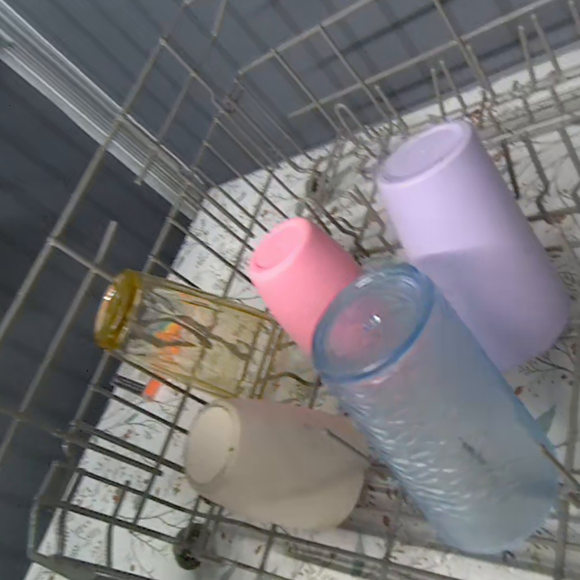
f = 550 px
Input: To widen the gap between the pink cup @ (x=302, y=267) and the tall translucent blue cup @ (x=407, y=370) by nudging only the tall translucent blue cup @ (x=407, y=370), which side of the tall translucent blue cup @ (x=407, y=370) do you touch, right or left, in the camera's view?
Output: Left
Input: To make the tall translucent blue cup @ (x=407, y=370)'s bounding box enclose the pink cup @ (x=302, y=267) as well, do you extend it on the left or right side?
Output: Left
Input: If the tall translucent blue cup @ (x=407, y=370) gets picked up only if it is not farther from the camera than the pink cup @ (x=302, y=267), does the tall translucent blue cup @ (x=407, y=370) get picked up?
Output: Yes
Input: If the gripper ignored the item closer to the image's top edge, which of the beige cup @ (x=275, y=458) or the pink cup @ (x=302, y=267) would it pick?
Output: The beige cup
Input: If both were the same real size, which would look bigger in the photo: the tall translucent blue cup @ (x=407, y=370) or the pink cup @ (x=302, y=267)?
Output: The tall translucent blue cup
